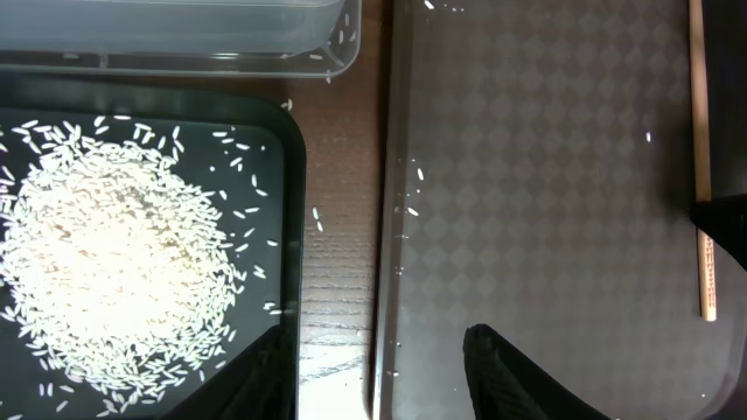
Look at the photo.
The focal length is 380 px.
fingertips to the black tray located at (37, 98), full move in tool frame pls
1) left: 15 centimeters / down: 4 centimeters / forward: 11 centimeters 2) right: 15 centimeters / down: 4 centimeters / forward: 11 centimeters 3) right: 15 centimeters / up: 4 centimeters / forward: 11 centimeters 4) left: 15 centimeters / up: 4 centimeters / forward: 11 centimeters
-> 4)
